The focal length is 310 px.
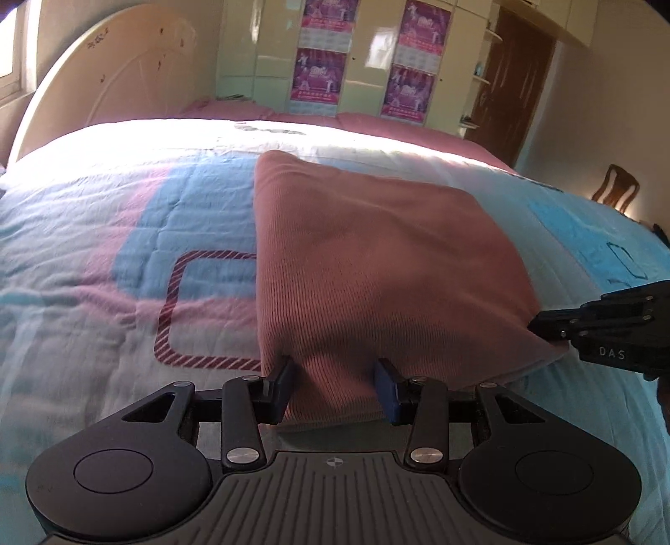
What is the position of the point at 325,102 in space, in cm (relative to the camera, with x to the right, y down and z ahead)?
(-7.1, -149.2, 215.1)

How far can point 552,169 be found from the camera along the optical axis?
2.601m

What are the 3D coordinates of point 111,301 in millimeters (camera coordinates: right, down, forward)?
(-147, 5, 170)

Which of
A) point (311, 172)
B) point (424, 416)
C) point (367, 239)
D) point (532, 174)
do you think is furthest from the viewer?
point (532, 174)

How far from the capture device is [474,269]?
22.1 centimetres

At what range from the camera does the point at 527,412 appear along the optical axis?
0.074 metres

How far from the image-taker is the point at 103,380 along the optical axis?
131mm

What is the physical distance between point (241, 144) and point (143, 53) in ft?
3.057

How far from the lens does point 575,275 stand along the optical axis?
0.324m

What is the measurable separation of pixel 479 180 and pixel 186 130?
0.504 meters

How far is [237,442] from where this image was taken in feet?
0.219

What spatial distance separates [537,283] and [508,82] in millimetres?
3393

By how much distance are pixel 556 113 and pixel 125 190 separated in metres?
3.771

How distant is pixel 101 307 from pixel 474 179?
54.5 cm

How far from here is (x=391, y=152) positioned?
1.592 ft

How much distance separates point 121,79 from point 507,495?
120.8 centimetres

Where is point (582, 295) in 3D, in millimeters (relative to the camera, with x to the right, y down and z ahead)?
(295, 2, 292)

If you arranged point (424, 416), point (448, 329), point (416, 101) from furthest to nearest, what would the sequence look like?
point (416, 101) > point (448, 329) > point (424, 416)

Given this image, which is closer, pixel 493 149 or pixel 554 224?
pixel 554 224

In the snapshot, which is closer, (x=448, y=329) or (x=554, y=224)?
(x=448, y=329)

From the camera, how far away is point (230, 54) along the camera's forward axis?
175.3 centimetres

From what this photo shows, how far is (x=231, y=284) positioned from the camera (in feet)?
0.687

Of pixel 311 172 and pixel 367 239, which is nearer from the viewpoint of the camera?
pixel 367 239
